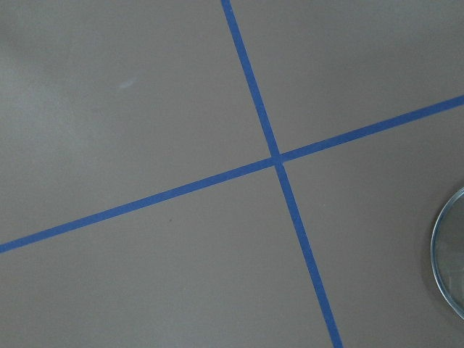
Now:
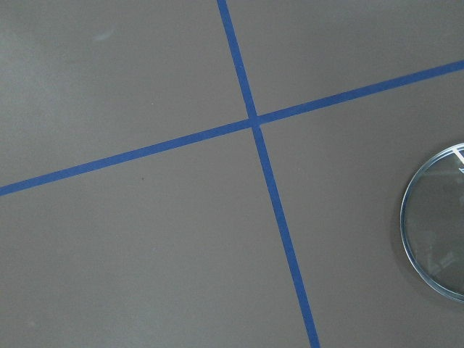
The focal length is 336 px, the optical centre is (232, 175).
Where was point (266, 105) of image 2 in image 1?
[288, 143]
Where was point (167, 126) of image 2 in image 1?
[192, 168]
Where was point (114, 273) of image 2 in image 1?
[147, 314]
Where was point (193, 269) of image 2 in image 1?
[224, 308]
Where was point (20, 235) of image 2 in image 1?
[56, 279]
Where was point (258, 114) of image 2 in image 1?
[281, 152]
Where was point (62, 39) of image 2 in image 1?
[88, 89]
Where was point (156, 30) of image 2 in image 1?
[177, 75]
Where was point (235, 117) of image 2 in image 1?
[258, 156]
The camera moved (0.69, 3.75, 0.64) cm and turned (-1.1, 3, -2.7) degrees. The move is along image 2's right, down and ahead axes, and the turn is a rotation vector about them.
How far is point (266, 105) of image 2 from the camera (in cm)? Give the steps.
In image 1: (288, 143)
Lens distortion: small
Without the rotation = (288, 143) rotated by (1.1, -3, 2.7) degrees = (272, 139)
Parallax in y = 139 - 105 = 34 px
Pixels from centre = 139 - 175 = -36 px
Depth = (focal length × move down - pixels from centre × move ahead) / parallax = (336 × 3.75 - (-36) × 0.64) / 34 = (1260 - (-23.04)) / 34 = 1283.04 / 34 = 37.7 cm
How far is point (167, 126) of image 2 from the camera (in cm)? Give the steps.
In image 1: (192, 168)
Lens distortion: small
Without the rotation = (192, 168) rotated by (1.1, -3, 2.7) degrees = (175, 159)
Parallax in y = 159 - 126 = 33 px
Pixels from centre = 159 - 175 = -16 px
Depth = (focal length × move down - pixels from centre × move ahead) / parallax = (336 × 3.75 - (-16) × 0.64) / 33 = (1260 - (-10.24)) / 33 = 1270.24 / 33 = 38.5 cm
